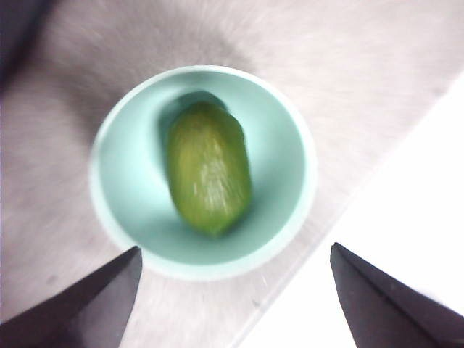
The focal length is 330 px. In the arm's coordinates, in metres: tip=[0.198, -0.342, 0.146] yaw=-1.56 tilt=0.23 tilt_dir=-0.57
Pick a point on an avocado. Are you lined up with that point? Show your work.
Avocado: pixel (209, 169)
Going straight down, the gripper lands at: (223, 204)
Offset right in the picture ≈ -0.009 m
Offset up in the picture ≈ 0.022 m
Picture right, in the arm's axes = (cos(yaw), sin(yaw)) = (cos(-1.56), sin(-1.56)) = (0.011, -1.000)
Picture up, in the arm's axes = (-sin(yaw), cos(yaw)) = (1.000, 0.011)
Move = offset right × picture right + offset up × picture up = -0.009 × (0.011, -1.000) + 0.022 × (1.000, 0.011) = (0.022, 0.009) m
New position = tip + move = (0.198, -0.342) + (0.022, 0.009) = (0.220, -0.333) m
Length of the move = √(0.022² + 0.009²) = 0.024 m
Lined up (within 0.02 m)? 0.024 ≥ 0.02, so no
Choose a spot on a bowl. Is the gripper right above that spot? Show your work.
Bowl: pixel (119, 182)
Going straight down, the gripper lands at: (223, 204)
Offset right in the picture ≈ -0.061 m
Offset up in the picture ≈ 0.014 m
Picture right, in the arm's axes = (cos(yaw), sin(yaw)) = (cos(-1.56), sin(-1.56)) = (0.011, -1.000)
Picture up, in the arm's axes = (-sin(yaw), cos(yaw)) = (1.000, 0.011)
Move = offset right × picture right + offset up × picture up = -0.061 × (0.011, -1.000) + 0.014 × (1.000, 0.011) = (0.013, 0.061) m
New position = tip + move = (0.198, -0.342) + (0.013, 0.061) = (0.211, -0.281) m
Length of the move = √(0.013² + 0.061²) = 0.062 m
Lined up (within 0.02 m)? 0.062 ≥ 0.02, so no
